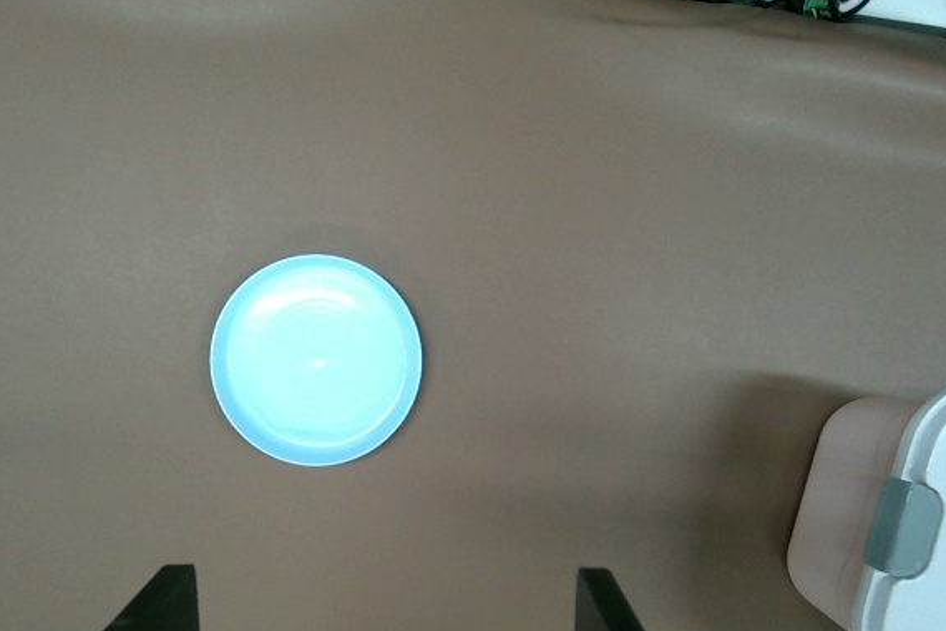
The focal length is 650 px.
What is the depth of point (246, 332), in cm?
57.1
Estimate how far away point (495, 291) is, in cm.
58.3
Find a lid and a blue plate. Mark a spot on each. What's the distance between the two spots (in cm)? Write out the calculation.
Lid: pixel (903, 626), depth ≈ 44.0 cm
Blue plate: pixel (316, 344), depth ≈ 57.5 cm
Gap in the image plane ≈ 47.1 cm
Depth gap = 57.5 - 44.0 = 13.5 cm
Straight-line distance = sqrt(gap in the image plane^2 + depth gap^2) = sqrt(47.1^2 + 13.5^2) = 49.0 cm
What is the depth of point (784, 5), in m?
0.584
